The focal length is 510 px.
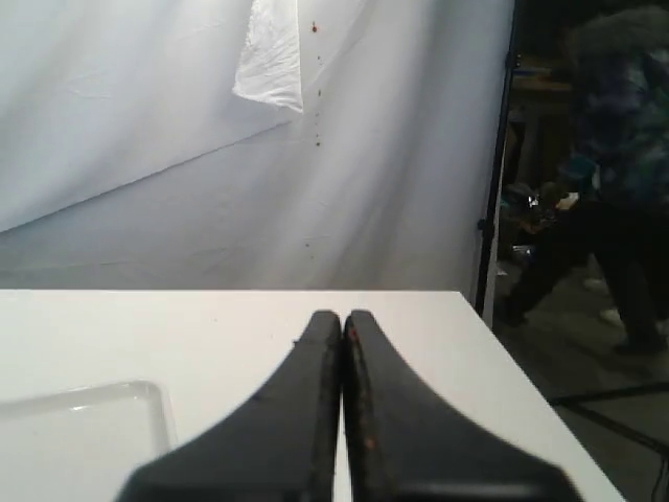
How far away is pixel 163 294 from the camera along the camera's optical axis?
69.0cm

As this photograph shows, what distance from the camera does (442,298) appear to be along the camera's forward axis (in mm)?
738

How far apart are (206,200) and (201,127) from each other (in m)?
0.170

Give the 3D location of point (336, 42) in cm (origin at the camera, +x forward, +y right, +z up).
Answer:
(117.1, 0.4, 42.7)

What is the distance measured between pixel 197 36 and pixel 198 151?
24.7cm

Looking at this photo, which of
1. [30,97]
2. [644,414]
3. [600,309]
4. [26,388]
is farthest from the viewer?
[600,309]

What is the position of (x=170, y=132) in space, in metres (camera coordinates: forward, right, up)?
(1.166, -0.368, 0.222)

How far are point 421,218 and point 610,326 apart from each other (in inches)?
60.56

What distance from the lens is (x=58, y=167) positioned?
1.140 metres

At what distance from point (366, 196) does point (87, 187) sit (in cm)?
64.3

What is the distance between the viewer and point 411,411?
0.074 meters

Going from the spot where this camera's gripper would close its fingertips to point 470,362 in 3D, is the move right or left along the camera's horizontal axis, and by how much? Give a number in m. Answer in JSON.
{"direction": "right", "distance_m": 0.152}

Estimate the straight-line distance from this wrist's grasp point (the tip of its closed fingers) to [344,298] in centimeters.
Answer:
60.0

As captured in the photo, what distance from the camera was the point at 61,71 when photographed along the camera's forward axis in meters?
1.088

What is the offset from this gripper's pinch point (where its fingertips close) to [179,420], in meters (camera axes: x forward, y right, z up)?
(0.333, -0.137, -0.132)

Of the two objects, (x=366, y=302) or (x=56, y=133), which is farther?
(x=56, y=133)

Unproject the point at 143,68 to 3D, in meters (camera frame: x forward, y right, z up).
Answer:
(1.119, -0.411, 0.350)

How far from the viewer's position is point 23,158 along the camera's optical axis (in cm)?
112.2

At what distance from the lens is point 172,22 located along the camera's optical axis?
1102 mm

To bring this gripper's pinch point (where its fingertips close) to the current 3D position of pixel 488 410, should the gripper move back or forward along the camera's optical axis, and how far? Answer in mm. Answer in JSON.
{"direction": "forward", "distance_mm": 380}

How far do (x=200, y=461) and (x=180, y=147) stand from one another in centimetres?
119.0

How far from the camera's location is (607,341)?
2219mm

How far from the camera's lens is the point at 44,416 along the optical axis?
1.450 feet

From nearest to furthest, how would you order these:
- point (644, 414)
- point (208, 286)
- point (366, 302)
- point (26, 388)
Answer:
point (26, 388) → point (366, 302) → point (208, 286) → point (644, 414)

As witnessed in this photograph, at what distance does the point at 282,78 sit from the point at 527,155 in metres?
2.996

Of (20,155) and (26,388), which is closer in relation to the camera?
(26,388)

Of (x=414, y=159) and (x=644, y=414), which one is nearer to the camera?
(x=414, y=159)
